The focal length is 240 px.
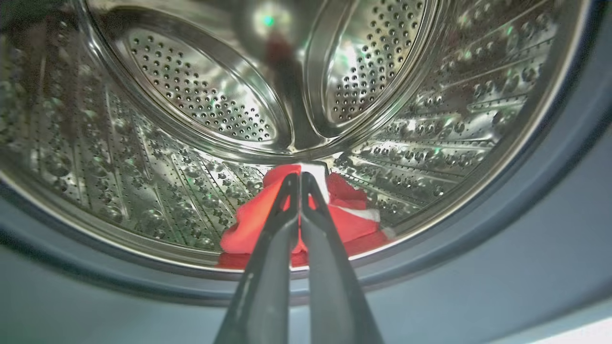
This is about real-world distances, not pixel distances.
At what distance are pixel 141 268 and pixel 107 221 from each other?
45 millimetres

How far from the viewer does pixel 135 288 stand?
6.79 inches

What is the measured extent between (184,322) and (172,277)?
37 mm

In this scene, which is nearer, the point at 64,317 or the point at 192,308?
the point at 64,317

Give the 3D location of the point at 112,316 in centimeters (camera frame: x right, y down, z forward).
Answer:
(-12.7, 9.9, 14.9)

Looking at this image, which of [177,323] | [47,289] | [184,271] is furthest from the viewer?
[184,271]

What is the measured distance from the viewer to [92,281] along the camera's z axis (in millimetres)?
151

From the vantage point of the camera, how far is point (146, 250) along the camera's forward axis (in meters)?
0.194

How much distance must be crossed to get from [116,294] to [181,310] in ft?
0.159

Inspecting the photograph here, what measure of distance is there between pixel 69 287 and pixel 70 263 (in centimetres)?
1.5

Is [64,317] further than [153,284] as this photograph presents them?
No

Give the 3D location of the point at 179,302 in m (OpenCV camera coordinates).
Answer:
(-0.101, 0.110, 0.187)

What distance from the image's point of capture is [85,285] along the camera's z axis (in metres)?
0.146

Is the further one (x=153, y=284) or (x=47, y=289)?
(x=153, y=284)

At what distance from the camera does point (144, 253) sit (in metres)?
0.191

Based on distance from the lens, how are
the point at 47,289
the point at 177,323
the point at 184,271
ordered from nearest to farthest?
1. the point at 47,289
2. the point at 177,323
3. the point at 184,271

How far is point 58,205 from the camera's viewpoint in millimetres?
148

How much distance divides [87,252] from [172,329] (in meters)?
0.082

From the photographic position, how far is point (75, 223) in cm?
15.4

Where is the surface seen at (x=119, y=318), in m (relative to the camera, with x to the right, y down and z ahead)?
(-0.124, 0.102, 0.151)

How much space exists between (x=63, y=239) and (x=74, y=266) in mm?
19

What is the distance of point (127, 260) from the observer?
0.178 metres

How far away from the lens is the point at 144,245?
19.5 cm
